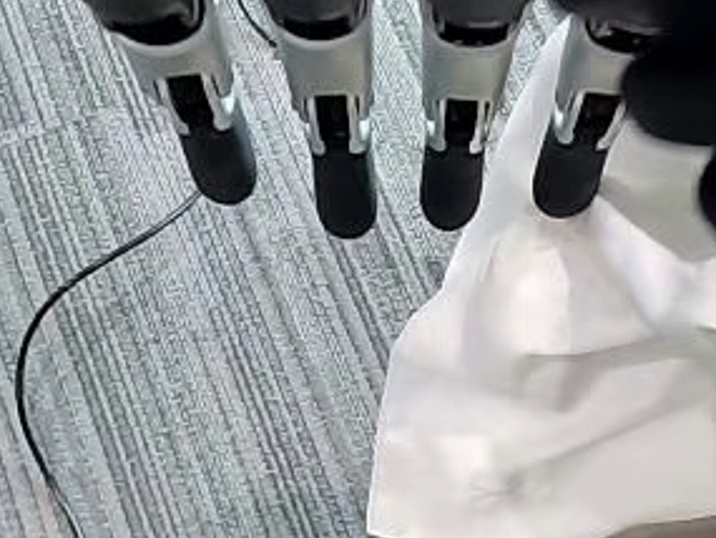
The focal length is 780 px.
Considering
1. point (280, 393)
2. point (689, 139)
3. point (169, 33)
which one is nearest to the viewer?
point (689, 139)

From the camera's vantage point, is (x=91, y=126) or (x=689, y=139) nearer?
(x=689, y=139)

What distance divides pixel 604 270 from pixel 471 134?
0.200 ft

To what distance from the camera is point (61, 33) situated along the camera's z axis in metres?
0.77

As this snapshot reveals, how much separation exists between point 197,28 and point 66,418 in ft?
1.77

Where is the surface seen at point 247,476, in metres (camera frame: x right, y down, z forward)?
(-0.085, 0.160, 0.601)

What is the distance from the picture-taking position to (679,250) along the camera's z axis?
0.681 feet

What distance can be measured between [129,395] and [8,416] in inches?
3.64

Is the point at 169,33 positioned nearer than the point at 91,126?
Yes

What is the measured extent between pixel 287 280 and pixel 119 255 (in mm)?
141

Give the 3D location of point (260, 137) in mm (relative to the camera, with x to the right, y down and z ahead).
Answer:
(-82, -110, 716)

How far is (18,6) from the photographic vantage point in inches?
31.07

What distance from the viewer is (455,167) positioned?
0.687 feet

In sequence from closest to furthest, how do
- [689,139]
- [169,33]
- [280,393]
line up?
[689,139], [169,33], [280,393]

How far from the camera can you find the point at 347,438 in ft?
1.98

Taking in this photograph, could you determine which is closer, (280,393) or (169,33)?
(169,33)

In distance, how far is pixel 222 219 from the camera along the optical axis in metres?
0.69

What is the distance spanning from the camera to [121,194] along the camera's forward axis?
0.71m

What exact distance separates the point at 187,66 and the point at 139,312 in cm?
52.2

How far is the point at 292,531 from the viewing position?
0.58 meters

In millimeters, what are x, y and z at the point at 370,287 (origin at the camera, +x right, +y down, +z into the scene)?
(11, 16, 650)

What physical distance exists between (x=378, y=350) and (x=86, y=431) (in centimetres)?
23.4

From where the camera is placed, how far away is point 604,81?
163 mm
